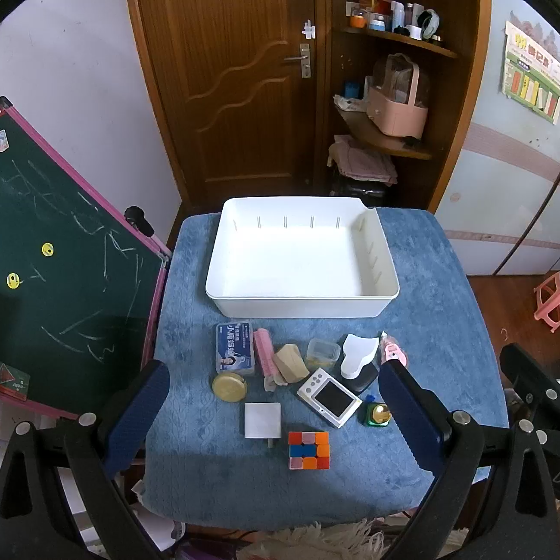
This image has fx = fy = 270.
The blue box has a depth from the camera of 390 millimetres.
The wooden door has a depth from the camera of 1017 millimetres.
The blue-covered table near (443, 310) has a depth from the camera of 435 millimetres.
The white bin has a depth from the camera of 381 millimetres.
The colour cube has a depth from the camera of 290 millimetres.
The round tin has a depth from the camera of 363 millimetres.
